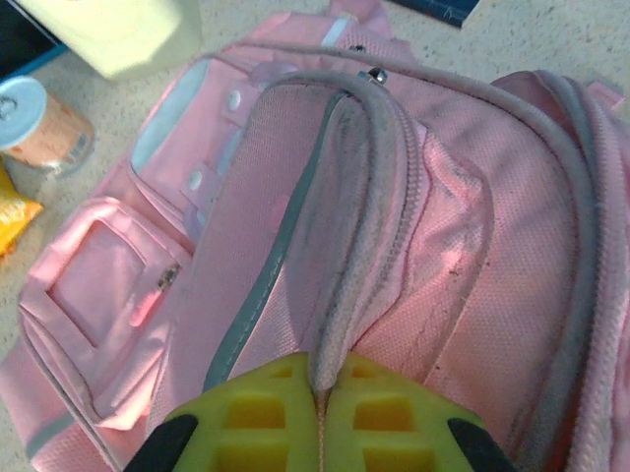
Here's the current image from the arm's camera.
point (126,257) vs point (97,31), which is further away point (97,31)
Is it point (369,406) or point (513,42) that's closer to the camera? point (369,406)
Along the viewing direction, how far away is point (565,28)? around 32.1 cm
point (367,390) or point (420,362) nearer to camera point (367,390)
Let me check the distance from point (565,28) to point (97,31). around 41.8 cm
